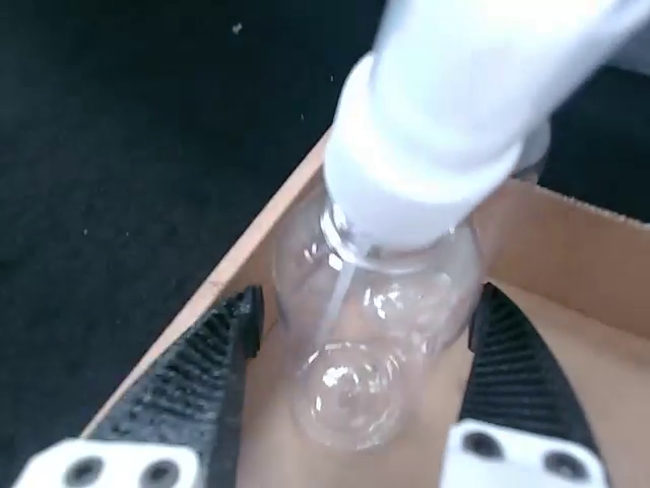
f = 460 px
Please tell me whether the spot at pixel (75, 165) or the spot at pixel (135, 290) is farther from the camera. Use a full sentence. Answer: Between the spot at pixel (135, 290) and the spot at pixel (75, 165), the one that lies farther from the camera is the spot at pixel (75, 165).
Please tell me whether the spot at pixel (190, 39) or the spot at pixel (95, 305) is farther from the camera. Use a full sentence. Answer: Between the spot at pixel (95, 305) and the spot at pixel (190, 39), the one that lies farther from the camera is the spot at pixel (190, 39).
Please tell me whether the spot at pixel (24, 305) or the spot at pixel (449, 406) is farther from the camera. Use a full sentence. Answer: Between the spot at pixel (449, 406) and the spot at pixel (24, 305), the one that lies farther from the camera is the spot at pixel (24, 305).
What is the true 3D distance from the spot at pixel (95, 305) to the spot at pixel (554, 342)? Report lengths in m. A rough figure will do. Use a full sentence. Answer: distance from the spot at pixel (95, 305) to the spot at pixel (554, 342) is roughly 0.19 m
